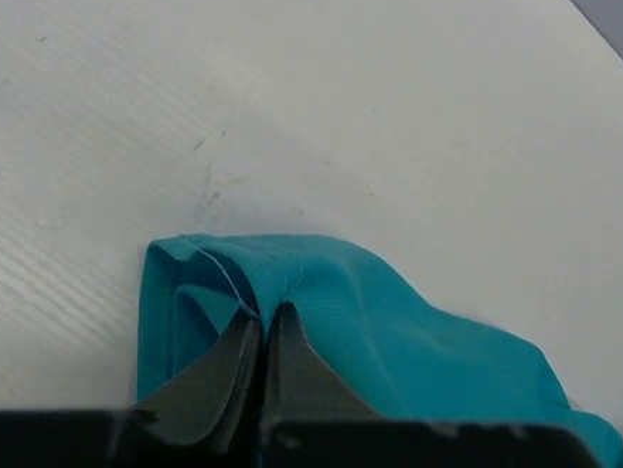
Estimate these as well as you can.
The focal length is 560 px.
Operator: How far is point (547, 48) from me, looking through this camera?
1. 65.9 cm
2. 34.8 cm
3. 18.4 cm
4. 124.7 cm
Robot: 2. 34.8 cm
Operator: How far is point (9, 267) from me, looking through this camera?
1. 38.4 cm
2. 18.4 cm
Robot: 2. 18.4 cm
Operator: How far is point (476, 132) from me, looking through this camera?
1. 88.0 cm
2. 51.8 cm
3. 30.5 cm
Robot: 3. 30.5 cm
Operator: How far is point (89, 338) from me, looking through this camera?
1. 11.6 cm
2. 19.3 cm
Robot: 2. 19.3 cm
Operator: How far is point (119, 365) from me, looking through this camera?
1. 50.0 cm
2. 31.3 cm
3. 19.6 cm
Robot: 3. 19.6 cm
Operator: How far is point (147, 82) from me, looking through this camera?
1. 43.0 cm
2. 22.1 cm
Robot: 2. 22.1 cm
